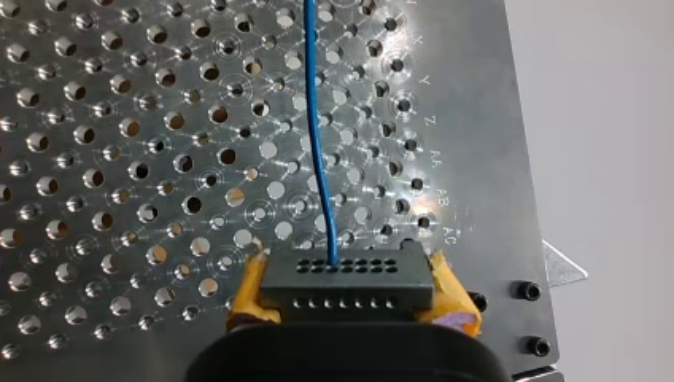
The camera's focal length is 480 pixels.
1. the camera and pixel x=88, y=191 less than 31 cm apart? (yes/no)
Yes
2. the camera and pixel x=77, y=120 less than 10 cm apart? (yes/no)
No
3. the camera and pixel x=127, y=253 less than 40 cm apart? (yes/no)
Yes
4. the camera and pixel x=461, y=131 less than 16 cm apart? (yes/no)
No
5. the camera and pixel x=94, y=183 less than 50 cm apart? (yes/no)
Yes
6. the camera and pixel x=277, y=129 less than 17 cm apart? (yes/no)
No
